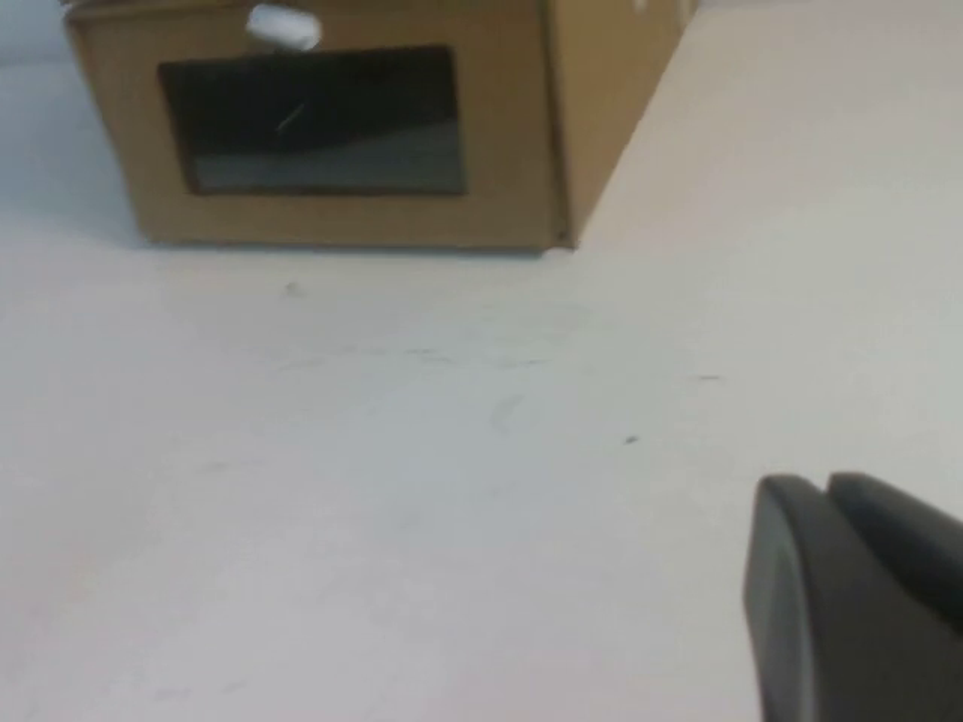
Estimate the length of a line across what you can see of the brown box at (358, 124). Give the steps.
Actual size ≈ 30.5 cm
Opposite edges: (106, 124), (635, 124)
Apparent size = 635 − 106 = 529 px
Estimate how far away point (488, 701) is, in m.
0.281
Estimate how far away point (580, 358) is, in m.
0.403
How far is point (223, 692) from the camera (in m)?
0.300
